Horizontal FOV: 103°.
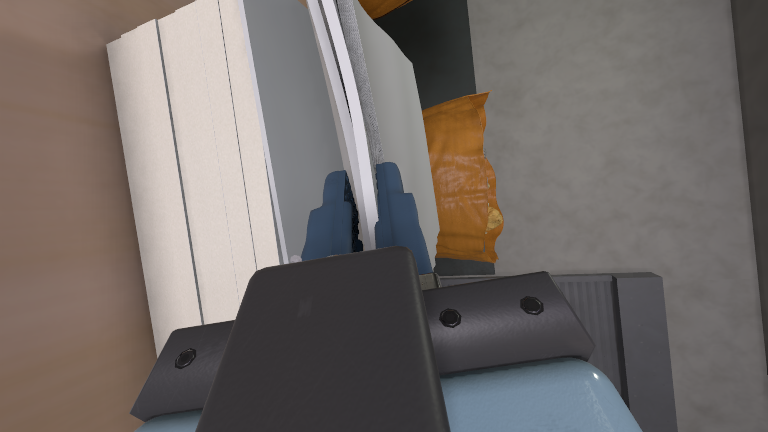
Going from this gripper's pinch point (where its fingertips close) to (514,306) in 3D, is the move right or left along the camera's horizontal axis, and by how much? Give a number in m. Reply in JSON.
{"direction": "right", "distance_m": 0.038}

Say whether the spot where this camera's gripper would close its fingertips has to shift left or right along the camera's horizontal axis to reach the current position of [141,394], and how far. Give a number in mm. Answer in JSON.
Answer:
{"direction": "left", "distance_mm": 43}

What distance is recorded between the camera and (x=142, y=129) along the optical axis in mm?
259

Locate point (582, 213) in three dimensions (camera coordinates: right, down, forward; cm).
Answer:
(186.4, -2.3, 287.3)

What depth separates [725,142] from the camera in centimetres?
251.2

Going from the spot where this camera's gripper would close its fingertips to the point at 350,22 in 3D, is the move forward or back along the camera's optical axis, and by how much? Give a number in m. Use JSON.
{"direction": "forward", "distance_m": 0.021}

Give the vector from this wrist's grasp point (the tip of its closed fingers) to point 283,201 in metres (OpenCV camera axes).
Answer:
(-0.066, 0.003, 0.071)

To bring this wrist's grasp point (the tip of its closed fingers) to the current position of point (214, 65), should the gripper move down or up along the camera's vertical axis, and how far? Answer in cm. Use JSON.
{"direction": "up", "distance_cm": 9.9}

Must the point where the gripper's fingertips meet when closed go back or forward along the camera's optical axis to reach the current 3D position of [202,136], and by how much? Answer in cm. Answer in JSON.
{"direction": "forward", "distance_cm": 8.0}

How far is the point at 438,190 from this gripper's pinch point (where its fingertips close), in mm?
1148

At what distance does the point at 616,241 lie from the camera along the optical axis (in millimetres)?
2792

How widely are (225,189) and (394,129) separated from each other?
10.29 inches

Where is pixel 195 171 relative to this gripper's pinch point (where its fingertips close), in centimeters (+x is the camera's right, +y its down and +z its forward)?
(-14.2, -2.2, 8.8)

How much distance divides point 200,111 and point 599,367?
370.8cm

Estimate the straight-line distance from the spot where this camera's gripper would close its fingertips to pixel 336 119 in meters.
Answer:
0.059

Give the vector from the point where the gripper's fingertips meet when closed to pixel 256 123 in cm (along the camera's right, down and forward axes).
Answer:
(-8.3, -5.3, 6.3)

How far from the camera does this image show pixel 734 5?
2.434 m

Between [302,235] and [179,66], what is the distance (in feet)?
0.539

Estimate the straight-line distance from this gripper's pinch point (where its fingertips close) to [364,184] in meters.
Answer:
0.042

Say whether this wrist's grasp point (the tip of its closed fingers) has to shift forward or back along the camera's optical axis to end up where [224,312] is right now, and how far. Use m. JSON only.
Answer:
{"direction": "forward", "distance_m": 0.089}
